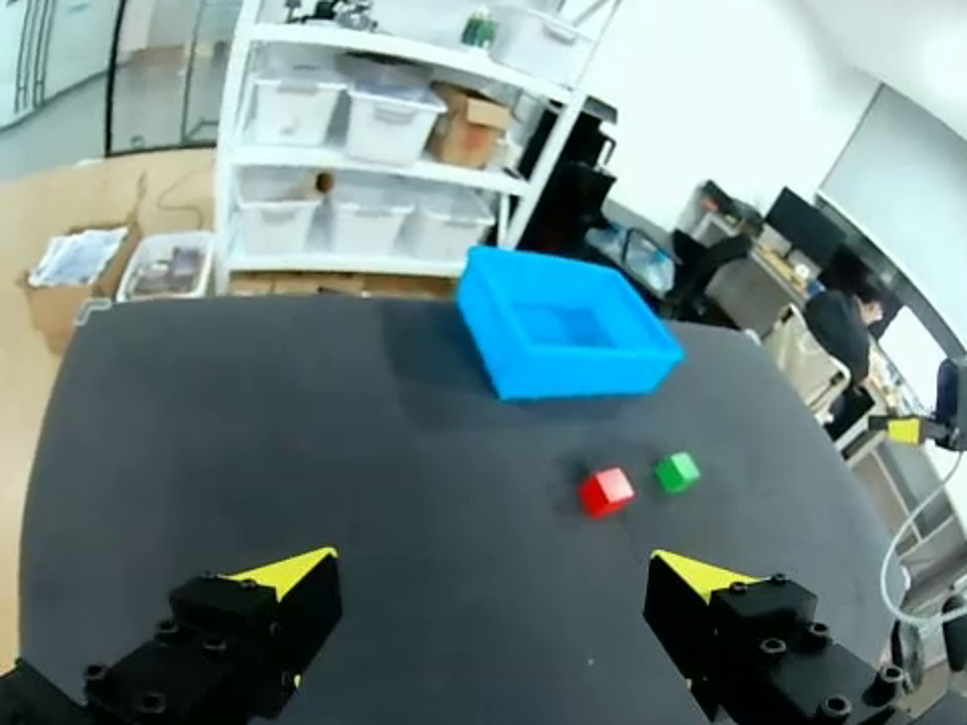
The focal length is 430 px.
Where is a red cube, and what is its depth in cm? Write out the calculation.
Pixel: (607, 490)
Edge pixels: (583, 503), (627, 481)
Apparent size = √((627 - 583)² + (503 - 481)²) = 49 px
Physical size ≈ 4.1 cm
Distance from the camera = focal length × physical size / apparent size = 430 × 4.1 / 49 = 36.0 cm
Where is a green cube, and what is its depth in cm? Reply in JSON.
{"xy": [673, 470], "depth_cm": 39.6}
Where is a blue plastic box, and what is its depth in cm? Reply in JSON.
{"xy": [563, 329], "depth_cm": 52.6}
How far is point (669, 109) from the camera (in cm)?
184.1
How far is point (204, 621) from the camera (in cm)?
6.1
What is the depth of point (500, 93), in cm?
150.1
